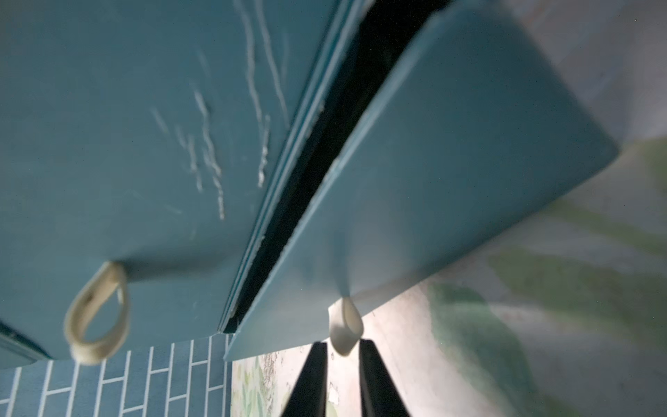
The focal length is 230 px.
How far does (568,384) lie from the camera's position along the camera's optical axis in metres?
0.067

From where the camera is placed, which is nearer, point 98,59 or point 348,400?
point 98,59

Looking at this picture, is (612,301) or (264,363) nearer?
(612,301)

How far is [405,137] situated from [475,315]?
80 millimetres

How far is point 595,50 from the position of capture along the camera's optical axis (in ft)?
0.220

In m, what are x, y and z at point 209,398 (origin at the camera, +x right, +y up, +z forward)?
(-0.328, -0.442, 0.604)

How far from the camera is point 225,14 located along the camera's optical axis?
0.106 feet

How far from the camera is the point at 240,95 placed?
0.040 m

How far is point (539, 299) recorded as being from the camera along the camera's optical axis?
74 mm

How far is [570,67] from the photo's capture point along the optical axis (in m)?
0.071

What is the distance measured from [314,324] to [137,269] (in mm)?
81

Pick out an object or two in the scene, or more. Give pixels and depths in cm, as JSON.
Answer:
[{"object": "bottom drawer", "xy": [451, 162], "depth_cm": 4.8}]

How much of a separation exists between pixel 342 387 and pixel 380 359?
108 millimetres

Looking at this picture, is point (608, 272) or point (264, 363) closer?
point (608, 272)

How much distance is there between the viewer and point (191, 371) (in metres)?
0.599

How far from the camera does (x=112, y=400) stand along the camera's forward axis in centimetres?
51.5

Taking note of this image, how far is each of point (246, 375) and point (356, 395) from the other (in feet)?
1.228

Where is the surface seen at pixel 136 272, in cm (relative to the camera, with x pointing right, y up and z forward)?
(-6.0, -1.6, 7.0)
